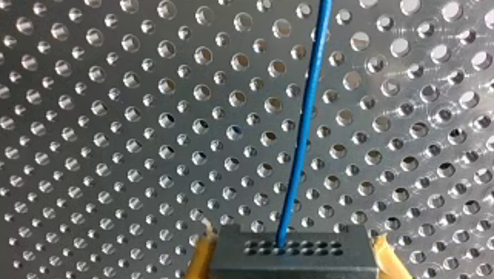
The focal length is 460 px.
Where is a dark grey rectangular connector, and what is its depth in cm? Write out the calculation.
Location: (317, 270)
Edge pixels: (211, 263), (376, 263)
Span in pixels = 376 - 211 = 165 px
Real span: about 4.0 cm
Distance from the camera = focal length * real span / span in pixels = 460 * 4.0 / 165 = 11.2 cm
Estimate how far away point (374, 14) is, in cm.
22.6
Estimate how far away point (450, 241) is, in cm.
27.8
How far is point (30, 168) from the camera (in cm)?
30.1
